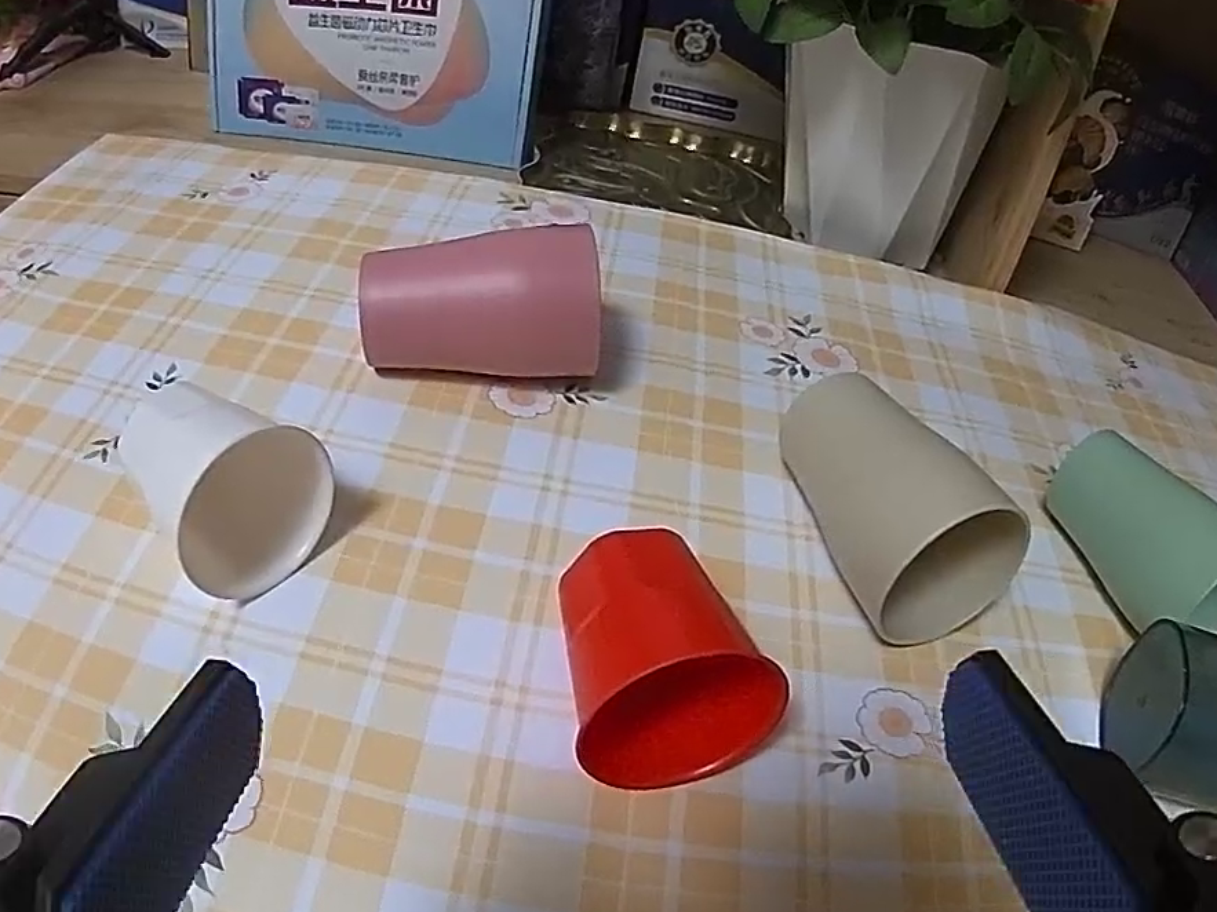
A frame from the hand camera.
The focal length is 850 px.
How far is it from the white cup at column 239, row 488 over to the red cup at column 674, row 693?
6 inches
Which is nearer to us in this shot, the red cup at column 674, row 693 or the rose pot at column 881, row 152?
The red cup
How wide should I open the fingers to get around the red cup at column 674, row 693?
2 inches
